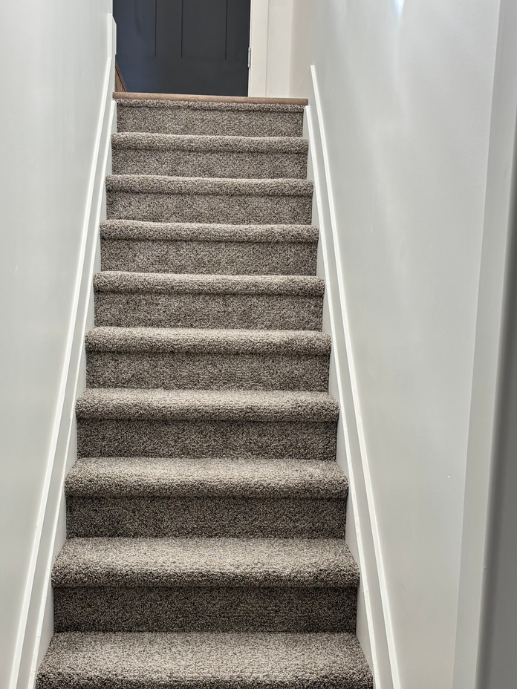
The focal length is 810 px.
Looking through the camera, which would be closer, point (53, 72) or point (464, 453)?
point (464, 453)

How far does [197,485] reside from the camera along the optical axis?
84.0 inches

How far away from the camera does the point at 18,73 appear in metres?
1.74

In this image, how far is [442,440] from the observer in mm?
1477

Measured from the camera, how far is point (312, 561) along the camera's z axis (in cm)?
201

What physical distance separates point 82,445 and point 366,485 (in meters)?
0.85

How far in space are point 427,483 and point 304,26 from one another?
291 centimetres

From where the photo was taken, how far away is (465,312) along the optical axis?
1373 mm

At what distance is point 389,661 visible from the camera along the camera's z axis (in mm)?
1723

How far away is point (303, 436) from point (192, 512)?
0.42m

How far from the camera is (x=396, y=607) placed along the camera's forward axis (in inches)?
68.1

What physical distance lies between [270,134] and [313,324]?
1186mm

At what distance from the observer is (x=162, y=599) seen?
6.47 feet

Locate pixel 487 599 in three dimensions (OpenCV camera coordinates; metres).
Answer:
(0.33, 0.37, 1.15)

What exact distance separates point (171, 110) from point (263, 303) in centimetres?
122

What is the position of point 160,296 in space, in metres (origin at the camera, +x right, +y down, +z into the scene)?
(-0.33, -0.16, 2.71)

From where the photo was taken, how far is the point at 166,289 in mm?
2704

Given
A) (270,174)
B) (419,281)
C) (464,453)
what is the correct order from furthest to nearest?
1. (270,174)
2. (419,281)
3. (464,453)

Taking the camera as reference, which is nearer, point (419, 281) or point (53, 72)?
point (419, 281)

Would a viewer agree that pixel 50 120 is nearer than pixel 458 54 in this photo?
No

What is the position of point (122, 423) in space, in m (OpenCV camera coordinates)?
(-0.40, 0.23, 2.35)

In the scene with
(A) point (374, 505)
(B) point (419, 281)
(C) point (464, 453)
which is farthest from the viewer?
(A) point (374, 505)

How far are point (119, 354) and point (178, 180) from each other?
875 mm
